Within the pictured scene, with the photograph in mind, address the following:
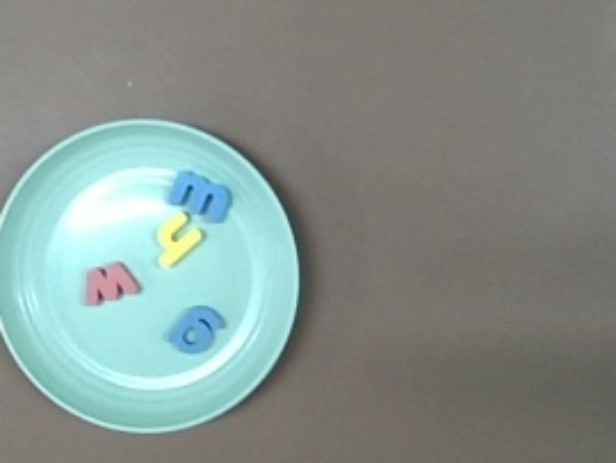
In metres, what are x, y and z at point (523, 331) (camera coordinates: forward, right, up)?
(0.580, 0.130, -0.062)

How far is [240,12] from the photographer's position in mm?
571

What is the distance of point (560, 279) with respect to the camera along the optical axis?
57.9 cm

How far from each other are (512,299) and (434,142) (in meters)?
0.109

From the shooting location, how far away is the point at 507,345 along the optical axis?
0.581 metres

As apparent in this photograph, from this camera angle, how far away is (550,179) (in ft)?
1.889

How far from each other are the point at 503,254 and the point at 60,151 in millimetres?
285

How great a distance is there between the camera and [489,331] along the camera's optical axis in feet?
1.905

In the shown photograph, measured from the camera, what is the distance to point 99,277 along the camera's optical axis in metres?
0.571

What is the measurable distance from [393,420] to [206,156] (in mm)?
206

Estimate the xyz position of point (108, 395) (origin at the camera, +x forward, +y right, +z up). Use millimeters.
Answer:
(570, -131, -108)

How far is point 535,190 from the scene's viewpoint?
22.68 inches

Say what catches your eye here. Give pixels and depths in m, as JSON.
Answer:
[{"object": "round mint green plate", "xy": [39, 334], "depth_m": 0.569}]

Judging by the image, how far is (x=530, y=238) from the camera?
57.8cm

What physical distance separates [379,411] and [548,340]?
0.112m
